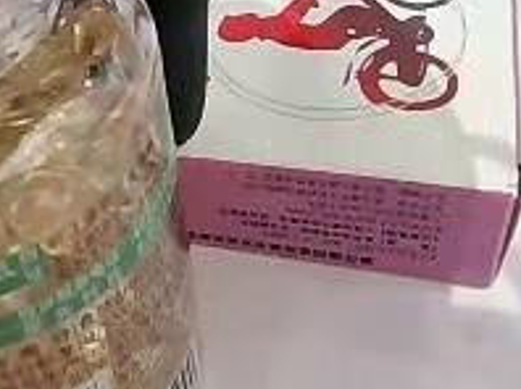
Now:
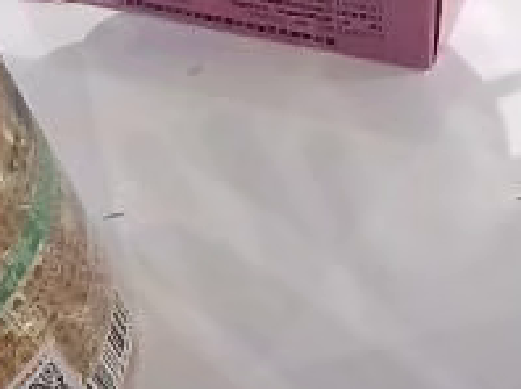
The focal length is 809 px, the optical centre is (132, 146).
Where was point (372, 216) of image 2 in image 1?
[508, 372]
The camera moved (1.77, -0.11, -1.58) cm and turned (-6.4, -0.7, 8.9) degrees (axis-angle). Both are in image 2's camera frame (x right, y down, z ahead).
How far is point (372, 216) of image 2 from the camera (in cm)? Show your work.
Match in image 1: (508, 372)
Lens distortion: small
Without the rotation = (508, 372) rotated by (6.4, 0.7, -8.9) degrees = (535, 218)
Parallax in x = 535 - 372 = 163 px
Pixels from centre = 535 - 132 = 403 px
Depth = (focal length * move right - pixels from centre * move ahead) / parallax = (809 * 1.77 - 403 * (-1.58)) / 163 = (1431.93 - (-636.74)) / 163 = 2068.67 / 163 = 12.7 cm
